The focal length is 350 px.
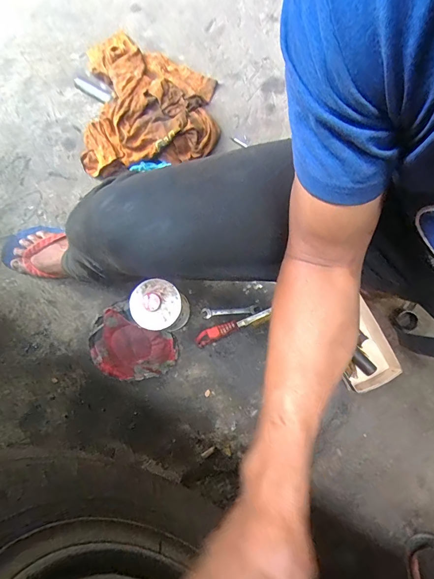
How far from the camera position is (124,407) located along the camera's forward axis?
2.383 feet

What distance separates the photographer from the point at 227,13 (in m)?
0.851

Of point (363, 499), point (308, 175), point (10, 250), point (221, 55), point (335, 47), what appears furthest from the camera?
point (221, 55)

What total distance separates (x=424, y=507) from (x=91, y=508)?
636mm

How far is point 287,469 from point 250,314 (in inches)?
19.48

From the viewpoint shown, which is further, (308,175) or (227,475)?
(227,475)

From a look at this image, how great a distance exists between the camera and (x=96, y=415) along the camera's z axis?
0.721 meters

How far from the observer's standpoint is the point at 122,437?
717 millimetres

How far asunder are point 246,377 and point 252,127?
0.576 meters

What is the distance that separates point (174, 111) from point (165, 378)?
1.946ft

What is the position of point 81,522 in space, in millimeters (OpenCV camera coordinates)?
(-175, 301, 448)

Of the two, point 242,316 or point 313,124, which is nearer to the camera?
point 313,124

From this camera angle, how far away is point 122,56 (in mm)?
808

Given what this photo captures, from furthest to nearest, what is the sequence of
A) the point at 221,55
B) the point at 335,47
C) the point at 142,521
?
the point at 221,55 → the point at 142,521 → the point at 335,47

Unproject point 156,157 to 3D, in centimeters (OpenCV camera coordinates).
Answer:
(-13.1, -28.8, 75.4)

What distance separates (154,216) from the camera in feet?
1.025

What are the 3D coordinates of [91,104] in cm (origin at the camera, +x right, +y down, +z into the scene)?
(-30.0, -44.2, 82.5)

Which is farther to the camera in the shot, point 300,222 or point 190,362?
point 190,362

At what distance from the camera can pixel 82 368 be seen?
0.740 metres

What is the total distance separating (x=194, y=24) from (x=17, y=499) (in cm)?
101.3

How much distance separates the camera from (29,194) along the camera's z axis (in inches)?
31.23

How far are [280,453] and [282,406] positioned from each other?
3.7 cm

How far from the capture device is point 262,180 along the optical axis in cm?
34.3
